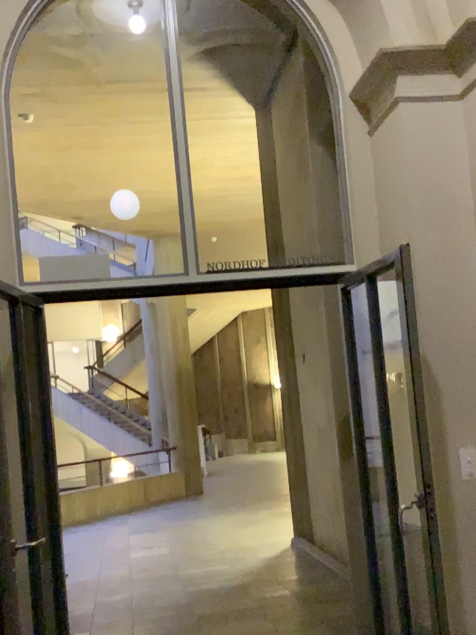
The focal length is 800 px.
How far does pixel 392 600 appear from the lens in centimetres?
388

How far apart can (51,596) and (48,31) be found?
129 inches

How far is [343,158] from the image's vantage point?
4.71m

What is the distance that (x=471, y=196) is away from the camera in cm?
375

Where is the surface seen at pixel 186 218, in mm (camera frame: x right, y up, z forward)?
(-263, 505, 4120)

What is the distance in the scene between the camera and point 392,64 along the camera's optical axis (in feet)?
13.2

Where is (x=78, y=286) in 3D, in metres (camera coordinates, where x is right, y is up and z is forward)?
(-0.81, 0.16, 4.04)

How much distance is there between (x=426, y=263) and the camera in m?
3.82

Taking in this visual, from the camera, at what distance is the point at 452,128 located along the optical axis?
151 inches

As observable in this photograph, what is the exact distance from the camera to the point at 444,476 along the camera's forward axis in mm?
3522

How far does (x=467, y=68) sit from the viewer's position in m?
3.77

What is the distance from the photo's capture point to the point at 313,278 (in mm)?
3986

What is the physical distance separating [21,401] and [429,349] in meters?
1.90

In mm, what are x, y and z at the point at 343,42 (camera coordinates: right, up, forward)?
(557, 1444, 4290)
